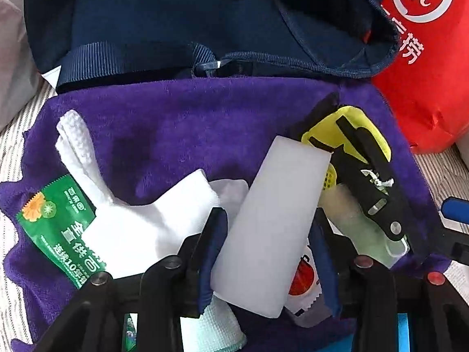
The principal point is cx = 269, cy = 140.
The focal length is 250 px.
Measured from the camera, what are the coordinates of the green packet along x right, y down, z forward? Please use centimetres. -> -12.8, 4.8, 11.3
